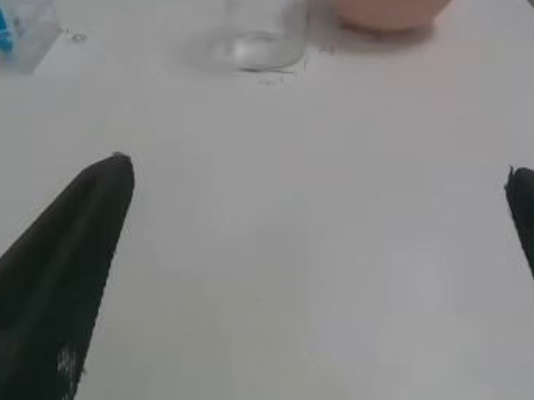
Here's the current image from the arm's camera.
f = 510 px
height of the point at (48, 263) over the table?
0.148 metres.
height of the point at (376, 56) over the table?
0.000 metres.
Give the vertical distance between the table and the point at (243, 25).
0.035 metres.
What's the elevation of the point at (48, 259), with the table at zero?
0.148 metres.
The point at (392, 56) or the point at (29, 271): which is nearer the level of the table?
The point at (392, 56).
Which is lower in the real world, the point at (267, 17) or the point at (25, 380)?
The point at (267, 17).
